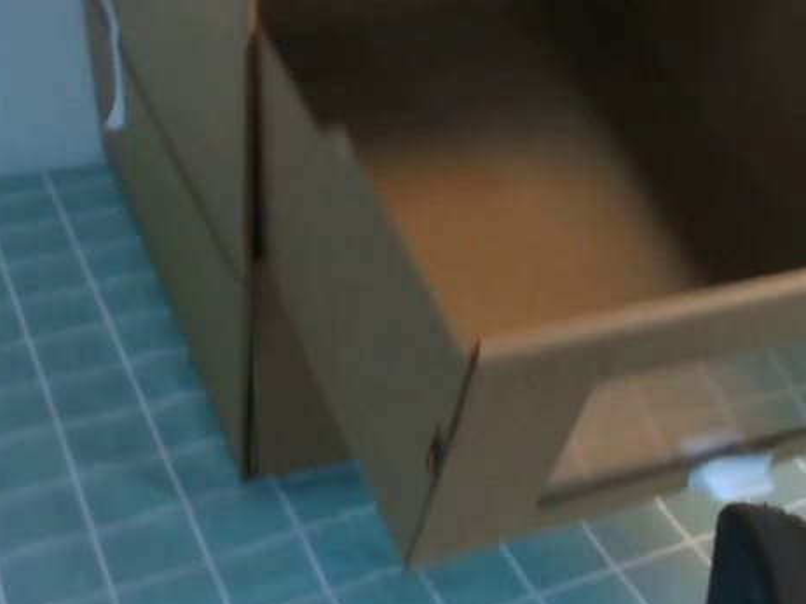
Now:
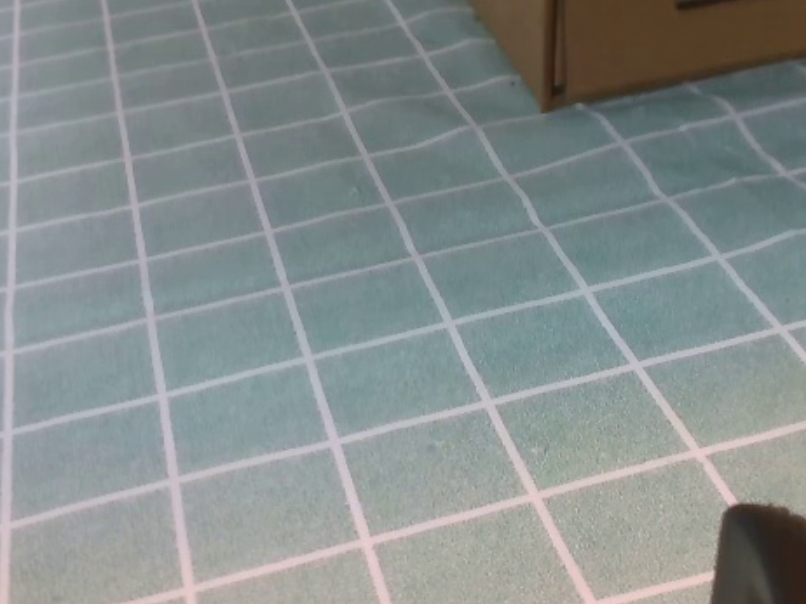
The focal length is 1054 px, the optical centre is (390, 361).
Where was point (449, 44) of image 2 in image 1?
[166, 394]
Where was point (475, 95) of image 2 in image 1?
[187, 460]
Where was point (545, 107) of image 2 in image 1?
[242, 480]
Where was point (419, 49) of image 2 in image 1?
[141, 400]
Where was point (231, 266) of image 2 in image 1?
out of view
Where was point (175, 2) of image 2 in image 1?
out of view
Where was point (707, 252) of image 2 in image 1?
out of view
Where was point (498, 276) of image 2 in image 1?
out of view
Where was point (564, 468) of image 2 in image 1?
out of view
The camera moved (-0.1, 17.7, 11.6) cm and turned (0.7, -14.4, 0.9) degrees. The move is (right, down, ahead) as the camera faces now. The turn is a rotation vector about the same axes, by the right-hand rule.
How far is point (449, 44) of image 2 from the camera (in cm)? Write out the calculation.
In image 1: (166, 394)
Lens distortion: small
With the camera's turn undone = (166, 394) rotated by (-0.7, 14.4, -0.9) degrees = (435, 408)
Shift in y = 408 − 44 = 364 px
Pixels from centre = 408 − 361 = 47 px
Depth = (focal length × move down − pixels from centre × move ahead) / shift = (1054 × 17.7 − 47 × 11.6) / 364 = (18655.8 − 545.2) / 364 = 18110.6 / 364 = 49.8 cm
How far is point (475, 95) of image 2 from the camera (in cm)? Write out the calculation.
In image 1: (187, 460)
Lens distortion: small
With the camera's turn undone = (187, 460) rotated by (-0.7, 14.4, -0.9) degrees = (456, 472)
Shift in y = 472 − 95 = 377 px
Pixels from centre = 472 − 361 = 111 px
Depth = (focal length × move down − pixels from centre × move ahead) / shift = (1054 × 17.7 − 111 × 11.6) / 377 = (18655.8 − 1287.6) / 377 = 17368.2 / 377 = 46.1 cm
